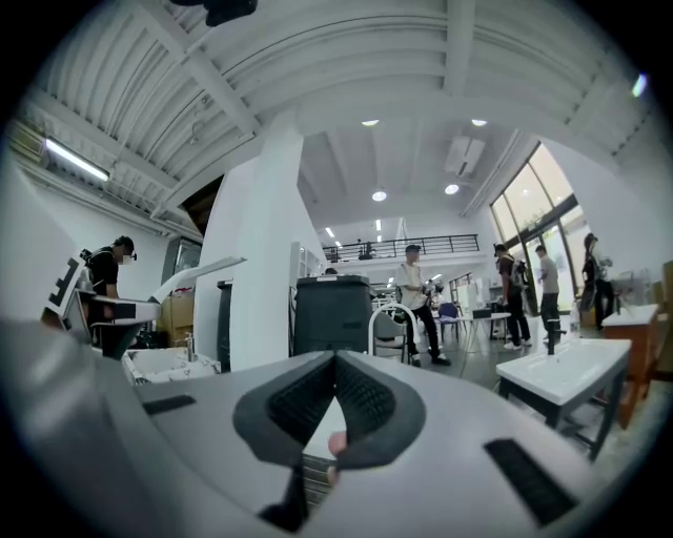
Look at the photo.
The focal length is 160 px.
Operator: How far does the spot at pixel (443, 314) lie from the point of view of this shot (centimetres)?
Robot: 310.7 cm, roughly.
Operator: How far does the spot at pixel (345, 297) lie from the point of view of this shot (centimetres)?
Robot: 100.3 cm, roughly.
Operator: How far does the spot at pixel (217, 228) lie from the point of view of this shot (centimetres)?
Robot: 129.2 cm, roughly.
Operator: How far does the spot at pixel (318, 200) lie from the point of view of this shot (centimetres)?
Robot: 628.3 cm, roughly.
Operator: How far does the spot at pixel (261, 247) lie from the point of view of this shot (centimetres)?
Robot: 75.0 cm, roughly.
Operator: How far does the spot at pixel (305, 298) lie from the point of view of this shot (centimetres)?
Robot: 104.6 cm, roughly.
